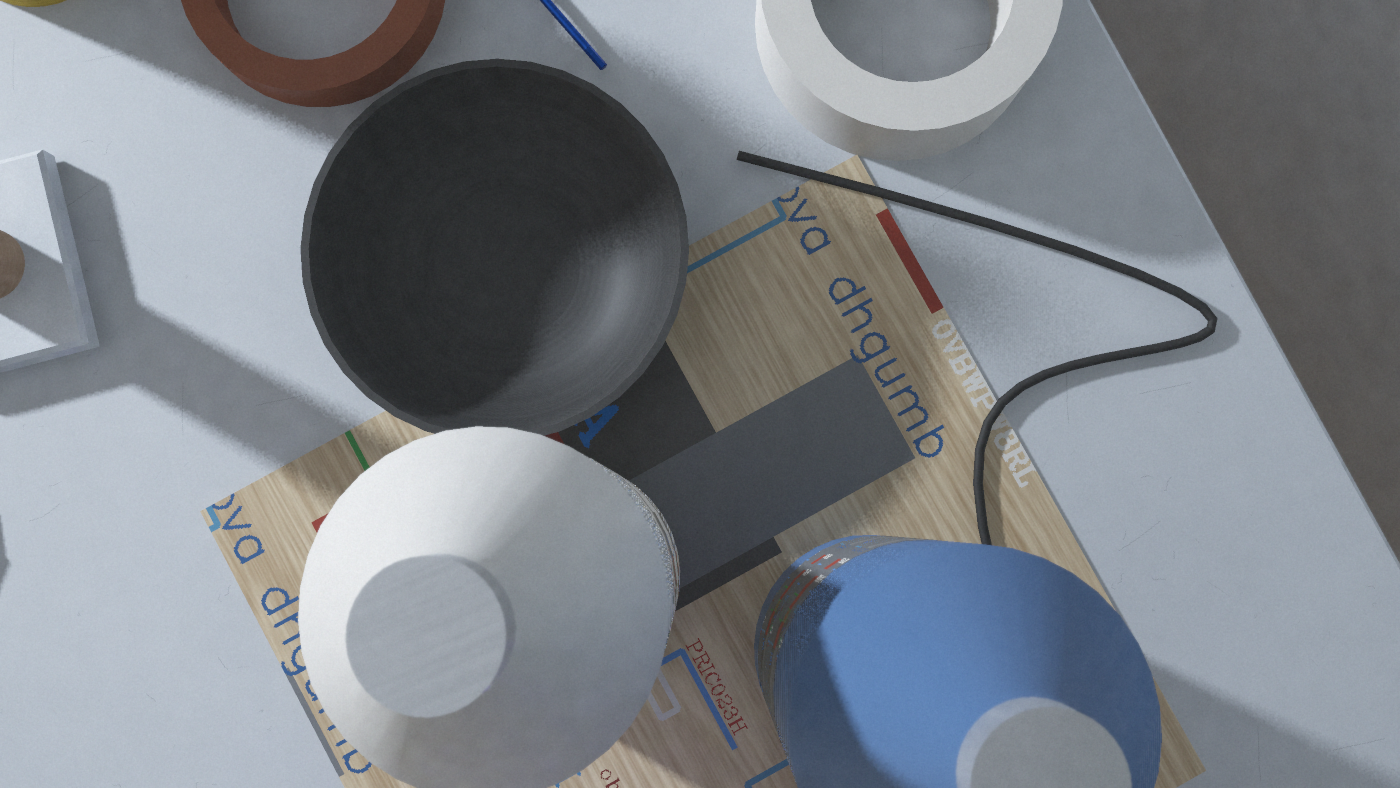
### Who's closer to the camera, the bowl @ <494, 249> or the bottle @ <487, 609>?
The bottle.

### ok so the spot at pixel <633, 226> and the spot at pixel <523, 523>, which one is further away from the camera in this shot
The spot at pixel <633, 226> is farther.

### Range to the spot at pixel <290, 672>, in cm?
Looks like 60 cm.

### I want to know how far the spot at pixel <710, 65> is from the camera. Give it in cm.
The spot at pixel <710, 65> sits about 62 cm away.

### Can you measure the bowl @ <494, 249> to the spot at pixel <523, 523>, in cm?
They're about 29 cm apart.

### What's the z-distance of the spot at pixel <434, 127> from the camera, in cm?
59 cm.

